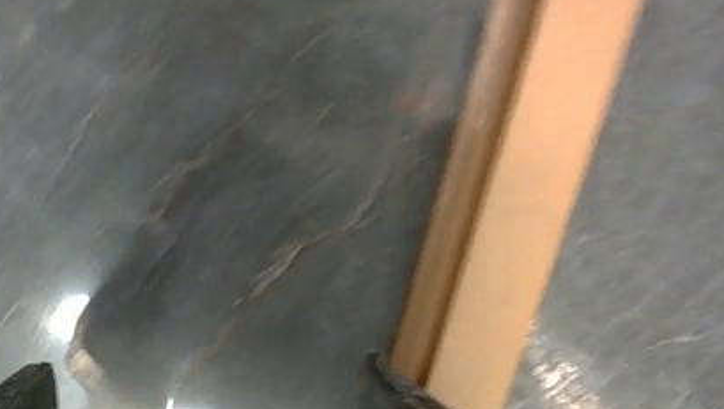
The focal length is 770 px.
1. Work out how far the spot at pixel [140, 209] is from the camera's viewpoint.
Its depth is about 15.2 centimetres.
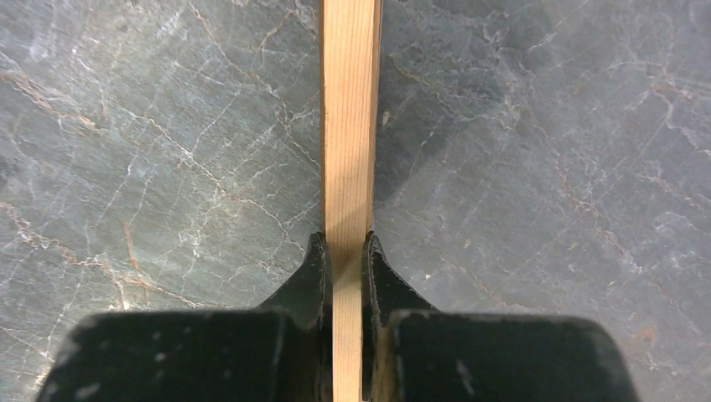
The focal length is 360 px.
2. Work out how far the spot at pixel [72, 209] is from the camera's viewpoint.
Its depth is about 13.9 centimetres.
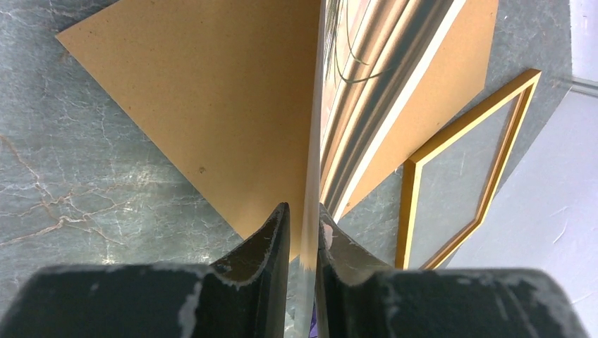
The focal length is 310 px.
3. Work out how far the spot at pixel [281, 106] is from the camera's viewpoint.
Its depth is about 25.0 centimetres.
